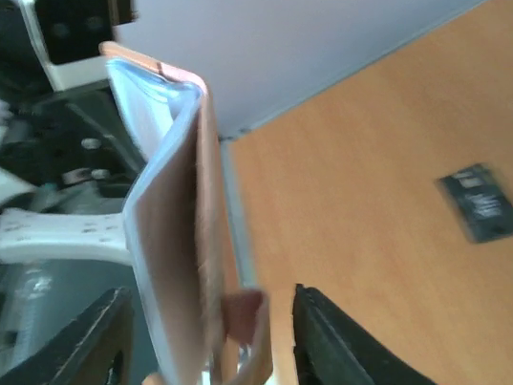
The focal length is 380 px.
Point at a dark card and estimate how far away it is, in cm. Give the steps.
Location: (487, 212)
Opposite edges: (463, 169), (501, 237)
Apparent span = sqrt((501 - 463)^2 + (237 - 169)^2) = 78 px
Physical span ≈ 9.0 cm
Depth = focal length * physical span / apparent span = 380 * 9.0 / 78 = 43.8 cm
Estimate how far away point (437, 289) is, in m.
0.402
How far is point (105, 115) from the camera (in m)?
0.206
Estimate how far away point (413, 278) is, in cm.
42.1
